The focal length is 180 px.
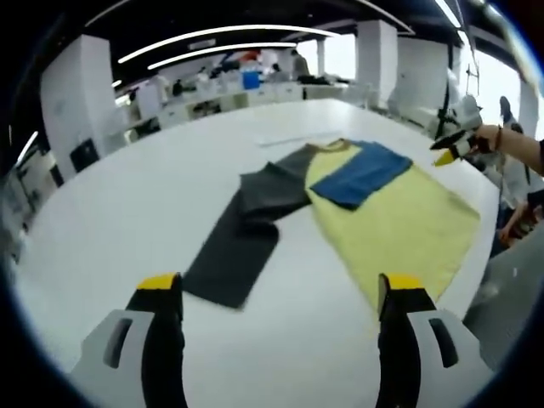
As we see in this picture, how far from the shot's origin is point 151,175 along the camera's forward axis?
408 millimetres

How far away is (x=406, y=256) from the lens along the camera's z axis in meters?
0.192

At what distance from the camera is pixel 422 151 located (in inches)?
17.84

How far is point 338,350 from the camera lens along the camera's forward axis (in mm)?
122

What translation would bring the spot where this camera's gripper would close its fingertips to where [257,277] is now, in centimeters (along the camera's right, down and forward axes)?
(-2.3, 3.9, 7.0)

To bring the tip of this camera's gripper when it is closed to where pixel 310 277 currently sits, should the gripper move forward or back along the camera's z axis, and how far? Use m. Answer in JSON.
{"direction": "forward", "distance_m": 0.067}

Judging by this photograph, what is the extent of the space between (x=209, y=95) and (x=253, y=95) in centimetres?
56.1

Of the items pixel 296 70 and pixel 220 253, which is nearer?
pixel 220 253

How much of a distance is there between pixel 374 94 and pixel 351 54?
81.12 inches

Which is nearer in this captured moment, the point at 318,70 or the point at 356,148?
the point at 356,148

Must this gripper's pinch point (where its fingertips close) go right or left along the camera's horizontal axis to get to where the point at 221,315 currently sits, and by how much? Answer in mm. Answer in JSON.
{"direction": "left", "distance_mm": 59}

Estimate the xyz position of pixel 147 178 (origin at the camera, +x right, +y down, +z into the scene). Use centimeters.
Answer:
(-35.8, -5.8, 39.6)

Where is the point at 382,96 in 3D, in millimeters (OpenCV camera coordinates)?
(2419, -2411, 3183)

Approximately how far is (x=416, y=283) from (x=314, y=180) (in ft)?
0.889

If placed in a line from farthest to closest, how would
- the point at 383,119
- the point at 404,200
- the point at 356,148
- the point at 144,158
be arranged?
1. the point at 383,119
2. the point at 144,158
3. the point at 356,148
4. the point at 404,200

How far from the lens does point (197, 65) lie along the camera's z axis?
4340 millimetres

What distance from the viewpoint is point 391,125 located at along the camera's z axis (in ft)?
2.154

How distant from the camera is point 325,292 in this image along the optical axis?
174 millimetres

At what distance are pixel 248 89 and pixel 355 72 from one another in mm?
3463

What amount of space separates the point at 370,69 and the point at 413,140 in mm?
4231

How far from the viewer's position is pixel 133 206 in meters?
0.307

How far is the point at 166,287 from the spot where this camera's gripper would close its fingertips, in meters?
0.076

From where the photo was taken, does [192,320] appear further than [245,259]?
No

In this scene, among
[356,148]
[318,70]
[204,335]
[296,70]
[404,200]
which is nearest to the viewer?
[204,335]

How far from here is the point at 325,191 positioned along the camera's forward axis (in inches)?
11.62

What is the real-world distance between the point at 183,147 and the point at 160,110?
6.082 feet

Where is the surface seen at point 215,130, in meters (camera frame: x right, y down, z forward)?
(-0.245, -0.270, 0.635)
